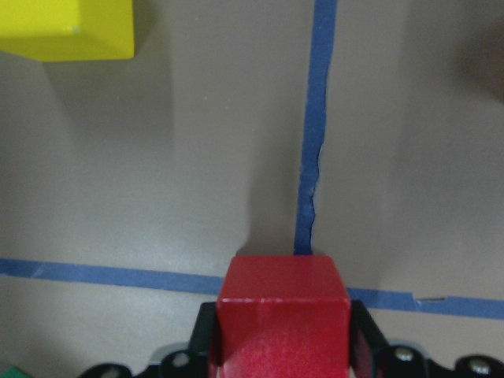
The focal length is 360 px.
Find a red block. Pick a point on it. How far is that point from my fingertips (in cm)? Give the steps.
Where the fingertips would meet: at (281, 323), depth: about 16.0 cm
Red block: at (284, 305), depth: about 13.2 cm
Ahead = object depth - fingertip depth = 13.2 - 16.0 = -2.8 cm
Right of the fingertips: about -0.1 cm
Down from the fingertips: about -1.7 cm
Total distance = sqrt(ahead^2 + right^2 + down^2) = sqrt((-2.8)^2 + (-0.1)^2 + (-1.7)^2) = 3.3 cm
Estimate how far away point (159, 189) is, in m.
0.180
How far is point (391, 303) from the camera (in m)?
0.179
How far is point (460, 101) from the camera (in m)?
0.162
